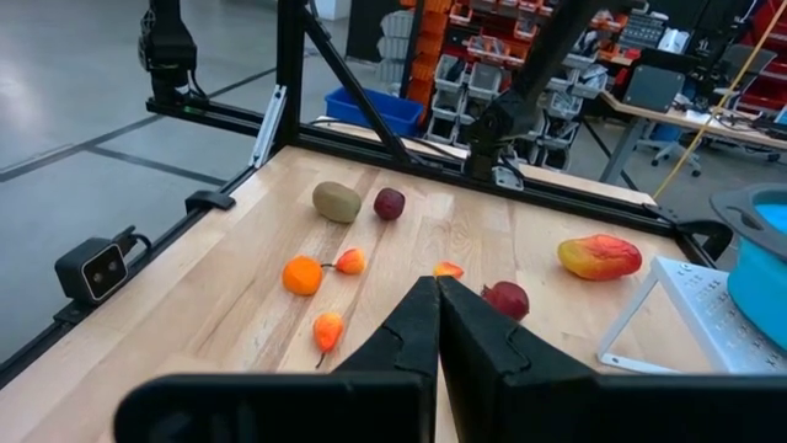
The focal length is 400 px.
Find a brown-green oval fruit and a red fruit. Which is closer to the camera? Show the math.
Brown-green oval fruit: pixel (335, 198), depth ≈ 54.7 cm
Red fruit: pixel (507, 297), depth ≈ 43.9 cm
Comparison: 43.9 < 54.7
Answer: red fruit
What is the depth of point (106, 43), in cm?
377.1
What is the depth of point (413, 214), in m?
0.618
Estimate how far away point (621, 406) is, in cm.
3.4
